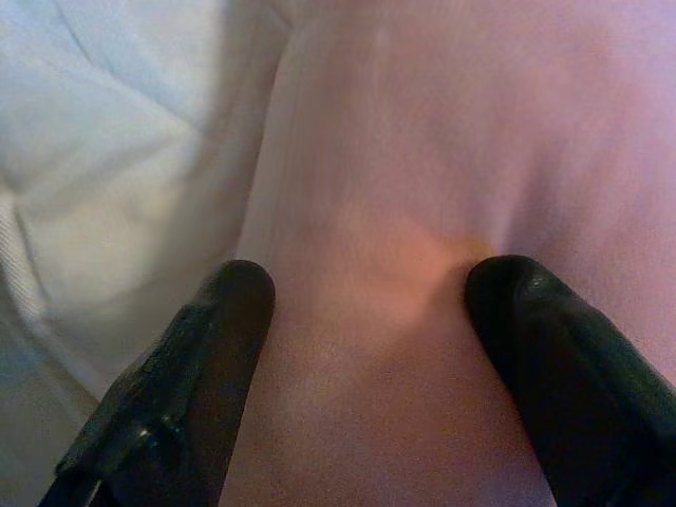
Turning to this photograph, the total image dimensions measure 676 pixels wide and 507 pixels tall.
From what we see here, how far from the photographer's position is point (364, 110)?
0.099 m

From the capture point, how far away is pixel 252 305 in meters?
0.089

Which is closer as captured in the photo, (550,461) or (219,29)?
(550,461)

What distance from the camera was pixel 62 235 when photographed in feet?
0.437

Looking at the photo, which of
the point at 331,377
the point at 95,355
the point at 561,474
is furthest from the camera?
the point at 95,355

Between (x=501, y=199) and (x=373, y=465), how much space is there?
0.063 metres

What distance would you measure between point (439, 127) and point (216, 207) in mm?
77

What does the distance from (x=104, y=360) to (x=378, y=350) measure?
0.301ft

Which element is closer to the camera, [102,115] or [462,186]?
[462,186]

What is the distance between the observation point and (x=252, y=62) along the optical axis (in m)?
0.157

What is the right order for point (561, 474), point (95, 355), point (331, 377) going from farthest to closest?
point (95, 355)
point (331, 377)
point (561, 474)

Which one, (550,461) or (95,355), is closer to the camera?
(550,461)

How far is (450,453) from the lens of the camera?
3.38 inches

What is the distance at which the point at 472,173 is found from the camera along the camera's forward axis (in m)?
0.097

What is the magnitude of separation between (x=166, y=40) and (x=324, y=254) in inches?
4.21

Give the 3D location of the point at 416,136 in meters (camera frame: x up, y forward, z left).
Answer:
(0.027, 0.097, -0.017)

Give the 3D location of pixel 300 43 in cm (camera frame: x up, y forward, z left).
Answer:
(6.0, 12.1, 1.2)

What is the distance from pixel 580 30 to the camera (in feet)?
0.318

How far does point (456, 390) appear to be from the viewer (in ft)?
0.299

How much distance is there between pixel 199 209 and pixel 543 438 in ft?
0.375

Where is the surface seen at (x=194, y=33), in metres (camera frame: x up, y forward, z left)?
(0.080, 0.154, 0.053)

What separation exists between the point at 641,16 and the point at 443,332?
0.086 m

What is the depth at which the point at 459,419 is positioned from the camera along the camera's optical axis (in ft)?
0.291
